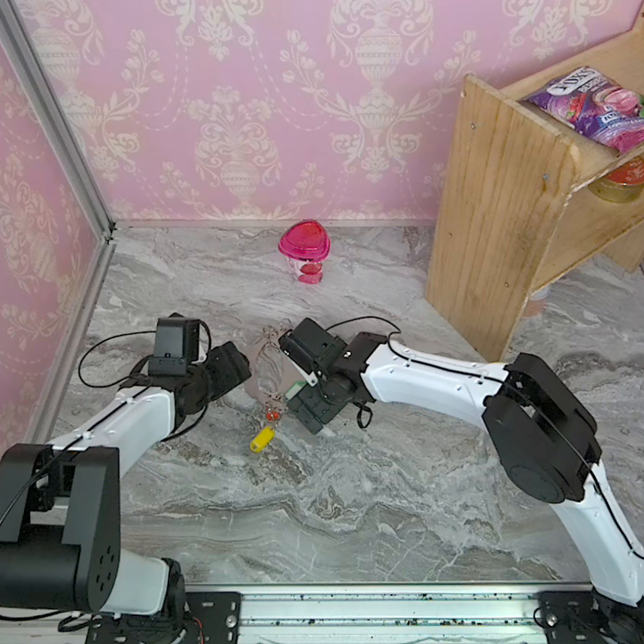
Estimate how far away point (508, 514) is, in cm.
84.0
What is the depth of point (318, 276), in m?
1.117
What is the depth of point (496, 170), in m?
0.764
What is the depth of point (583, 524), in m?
0.591
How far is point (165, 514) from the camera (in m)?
0.845
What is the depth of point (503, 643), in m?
0.730
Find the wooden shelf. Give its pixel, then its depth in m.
(523, 206), 0.754 m
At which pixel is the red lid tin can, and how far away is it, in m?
(624, 184), 0.949 m
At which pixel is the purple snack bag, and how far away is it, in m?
(593, 105), 0.731 m
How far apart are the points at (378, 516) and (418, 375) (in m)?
0.327
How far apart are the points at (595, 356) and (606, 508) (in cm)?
46.9
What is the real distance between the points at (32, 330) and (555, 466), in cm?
89.8
